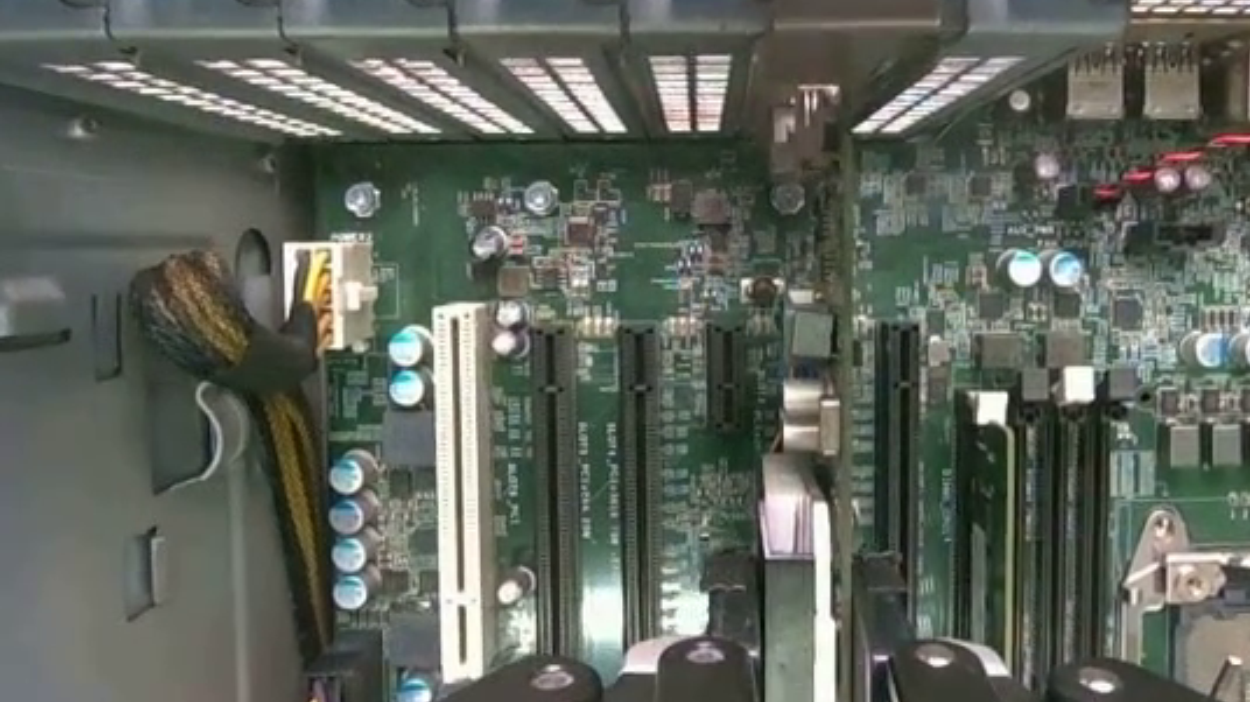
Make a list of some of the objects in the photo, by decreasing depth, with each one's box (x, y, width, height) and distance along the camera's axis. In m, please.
1. silver cylindrical capacitor: [1178, 331, 51, 40], 0.216 m
2. black expansion slot: [618, 324, 44, 322], 0.215 m
3. black expansion slot: [875, 322, 46, 259], 0.213 m
4. silver cylindrical capacitor: [996, 250, 46, 39], 0.213 m
5. black expansion slot: [532, 327, 49, 328], 0.210 m
6. silver cylindrical capacitor: [333, 567, 47, 44], 0.210 m
7. silver cylindrical capacitor: [329, 490, 51, 46], 0.209 m
8. silver cylindrical capacitor: [329, 448, 49, 46], 0.209 m
9. silver cylindrical capacitor: [331, 529, 51, 45], 0.209 m
10. silver cylindrical capacitor: [387, 324, 47, 44], 0.209 m
11. white expansion slot: [431, 303, 66, 380], 0.205 m

